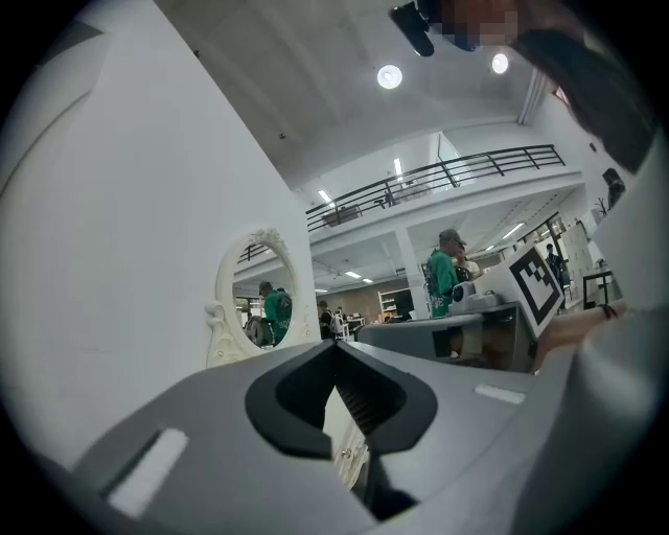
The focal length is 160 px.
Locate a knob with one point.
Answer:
(345, 454)

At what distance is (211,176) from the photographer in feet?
2.033

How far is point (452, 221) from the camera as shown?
283.1 cm

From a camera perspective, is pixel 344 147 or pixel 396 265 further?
pixel 396 265

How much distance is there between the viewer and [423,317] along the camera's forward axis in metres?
2.418

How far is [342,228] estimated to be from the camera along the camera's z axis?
139.49 inches

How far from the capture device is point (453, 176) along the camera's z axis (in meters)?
2.811

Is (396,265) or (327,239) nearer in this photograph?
(327,239)

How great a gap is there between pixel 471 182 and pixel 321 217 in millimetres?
3785

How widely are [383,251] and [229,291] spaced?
13.519 ft

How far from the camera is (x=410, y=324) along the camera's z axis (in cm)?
10.8

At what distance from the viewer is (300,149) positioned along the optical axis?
13.360ft

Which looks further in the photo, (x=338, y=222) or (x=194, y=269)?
(x=338, y=222)

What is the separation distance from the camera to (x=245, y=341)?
1.841 ft

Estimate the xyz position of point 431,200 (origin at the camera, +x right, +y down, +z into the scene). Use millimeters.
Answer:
(1954, -1302, 2747)

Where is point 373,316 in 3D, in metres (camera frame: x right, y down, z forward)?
(1.607, 2.077, 6.089)

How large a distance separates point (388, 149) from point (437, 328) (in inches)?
213.67

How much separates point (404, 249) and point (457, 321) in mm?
2965
